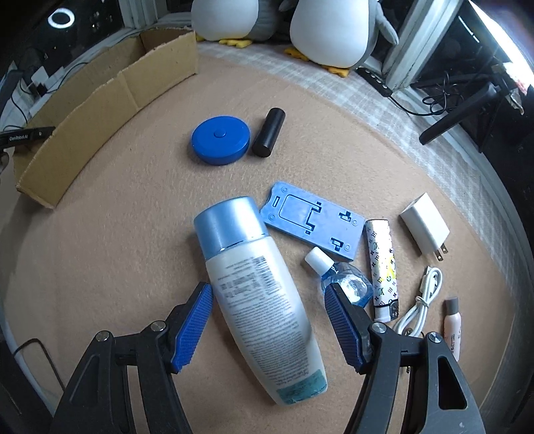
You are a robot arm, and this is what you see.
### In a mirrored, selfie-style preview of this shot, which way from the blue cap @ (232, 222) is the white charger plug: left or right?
Left.

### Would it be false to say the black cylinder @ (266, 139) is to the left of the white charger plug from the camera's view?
No.

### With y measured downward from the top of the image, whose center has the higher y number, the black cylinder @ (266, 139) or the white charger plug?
The white charger plug.

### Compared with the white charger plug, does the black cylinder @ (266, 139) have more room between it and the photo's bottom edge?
Yes.

